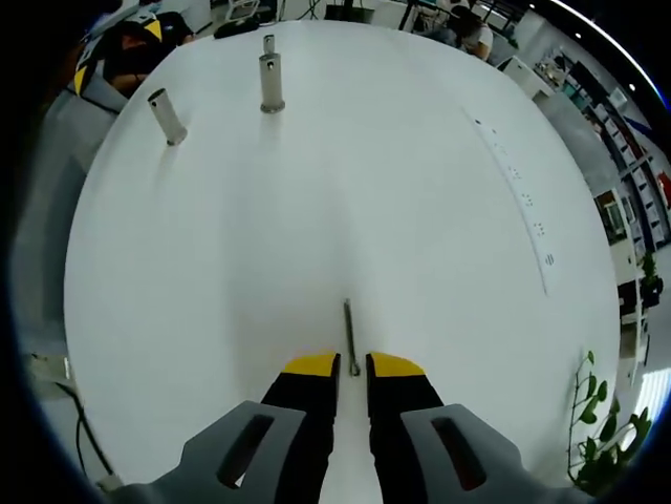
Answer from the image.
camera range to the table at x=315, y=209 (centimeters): 16
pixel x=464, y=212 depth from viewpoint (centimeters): 18
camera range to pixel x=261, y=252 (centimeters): 14
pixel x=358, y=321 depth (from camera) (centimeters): 14
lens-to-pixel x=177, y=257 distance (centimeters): 13
